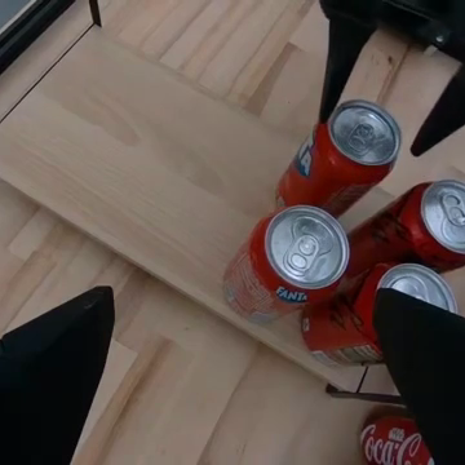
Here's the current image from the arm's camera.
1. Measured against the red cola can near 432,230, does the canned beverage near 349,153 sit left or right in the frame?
left
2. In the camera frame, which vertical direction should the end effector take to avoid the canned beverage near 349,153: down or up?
down
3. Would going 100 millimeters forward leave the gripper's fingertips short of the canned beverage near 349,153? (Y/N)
Y
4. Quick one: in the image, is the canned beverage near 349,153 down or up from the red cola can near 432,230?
up
